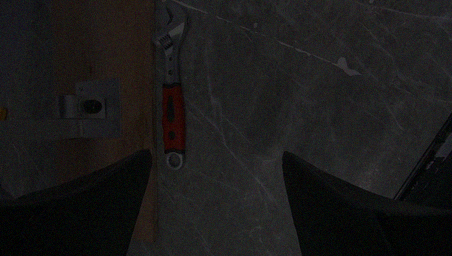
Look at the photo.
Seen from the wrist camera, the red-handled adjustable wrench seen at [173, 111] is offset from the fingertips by 7 centimetres to the left.
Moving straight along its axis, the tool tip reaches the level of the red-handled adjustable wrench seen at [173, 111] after 16 centimetres.
